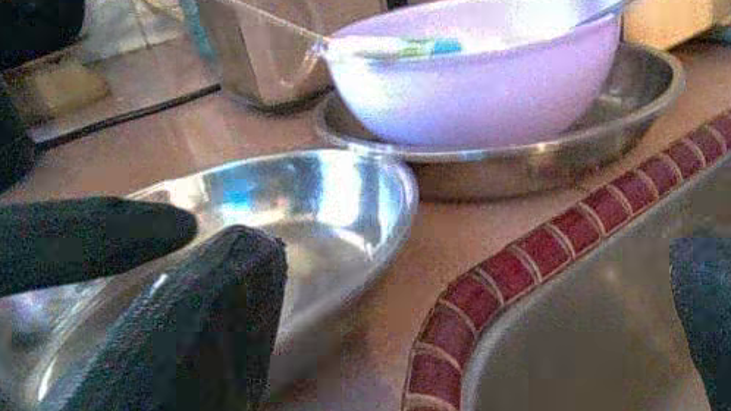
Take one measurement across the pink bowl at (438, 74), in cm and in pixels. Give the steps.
True size ~ 11.8 cm
Edge pixels: (337, 85), (613, 57)
Size in pixels = sqrt((613 - 337)**2 + (85 - 57)**2) = 277 px
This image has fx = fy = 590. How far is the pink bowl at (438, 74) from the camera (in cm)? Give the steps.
Depth = focal length * true size / size in pixels = 590 * 11.8 / 277 = 25.1 cm
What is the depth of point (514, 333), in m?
0.211
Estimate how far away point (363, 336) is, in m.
0.195
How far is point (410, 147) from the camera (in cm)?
24.5
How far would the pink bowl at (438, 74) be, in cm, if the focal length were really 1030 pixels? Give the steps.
Depth = focal length * true size / size in pixels = 1030 * 11.8 / 277 = 43.9 cm
